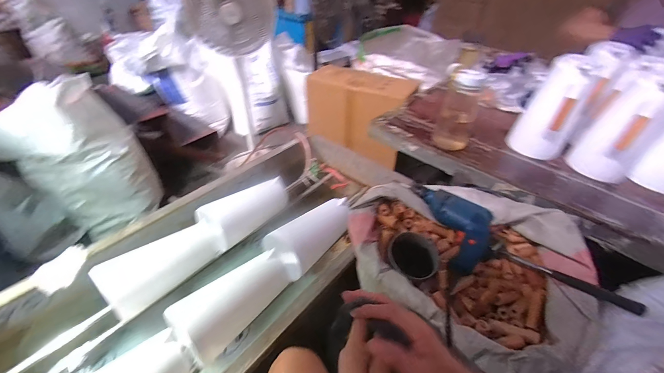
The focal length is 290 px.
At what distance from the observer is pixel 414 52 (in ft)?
5.037

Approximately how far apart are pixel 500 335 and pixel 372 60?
1.155 m

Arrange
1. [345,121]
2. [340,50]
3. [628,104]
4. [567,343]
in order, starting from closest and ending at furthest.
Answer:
[567,343], [628,104], [345,121], [340,50]

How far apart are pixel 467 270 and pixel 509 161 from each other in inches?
13.18

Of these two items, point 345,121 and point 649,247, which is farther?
point 345,121

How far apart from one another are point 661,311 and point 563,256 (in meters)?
0.147

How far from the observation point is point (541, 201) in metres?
0.665

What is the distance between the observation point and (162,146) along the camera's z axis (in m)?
1.480

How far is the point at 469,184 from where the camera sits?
765mm

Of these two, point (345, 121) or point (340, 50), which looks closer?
point (345, 121)

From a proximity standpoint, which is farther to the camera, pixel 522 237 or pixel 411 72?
pixel 411 72

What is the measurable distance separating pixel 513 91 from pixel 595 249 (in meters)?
0.568

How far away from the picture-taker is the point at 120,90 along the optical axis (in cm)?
155.6

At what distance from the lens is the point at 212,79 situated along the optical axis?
179.9 centimetres

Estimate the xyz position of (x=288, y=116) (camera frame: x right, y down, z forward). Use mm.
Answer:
(-309, -496, 2043)

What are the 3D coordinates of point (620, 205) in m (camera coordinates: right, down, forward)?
(0.656, 0.044, 0.656)

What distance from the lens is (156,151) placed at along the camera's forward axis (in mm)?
1462

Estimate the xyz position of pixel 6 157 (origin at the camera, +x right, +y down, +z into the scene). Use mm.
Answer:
(-988, -89, 875)

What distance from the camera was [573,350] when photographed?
1.478 feet

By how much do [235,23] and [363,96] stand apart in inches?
23.93

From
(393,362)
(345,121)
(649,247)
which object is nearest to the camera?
(393,362)

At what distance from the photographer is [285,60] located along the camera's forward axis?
6.143 feet

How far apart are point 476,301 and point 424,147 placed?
41.2cm
